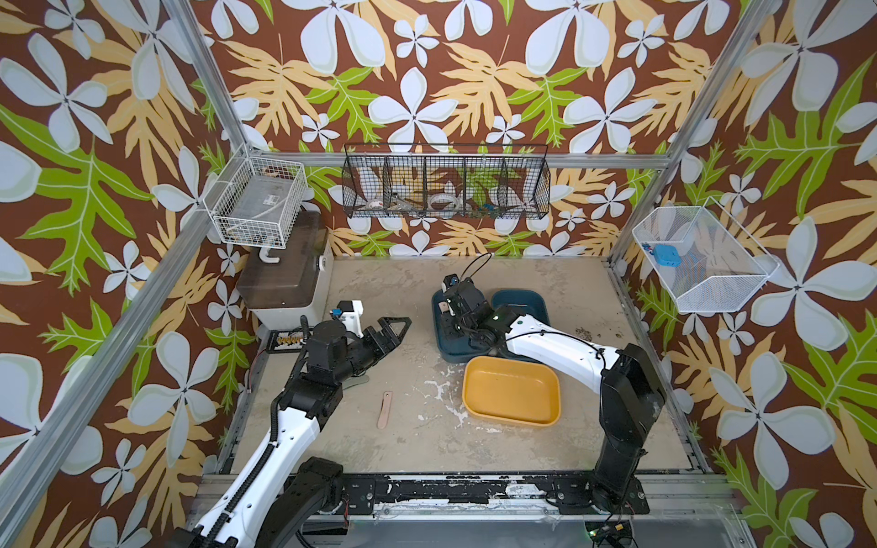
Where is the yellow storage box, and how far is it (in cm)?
(522, 392), 89.9 cm
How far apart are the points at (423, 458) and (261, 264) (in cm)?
67.3
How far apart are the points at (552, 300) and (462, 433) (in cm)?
52.9
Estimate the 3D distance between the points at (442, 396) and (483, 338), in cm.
34.9
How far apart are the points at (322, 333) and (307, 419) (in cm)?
13.9
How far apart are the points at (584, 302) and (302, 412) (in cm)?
90.7
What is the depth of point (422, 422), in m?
0.863
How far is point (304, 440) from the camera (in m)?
0.510
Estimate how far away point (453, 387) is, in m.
0.922
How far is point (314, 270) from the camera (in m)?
0.999
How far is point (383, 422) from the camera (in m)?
0.854
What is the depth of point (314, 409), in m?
0.531
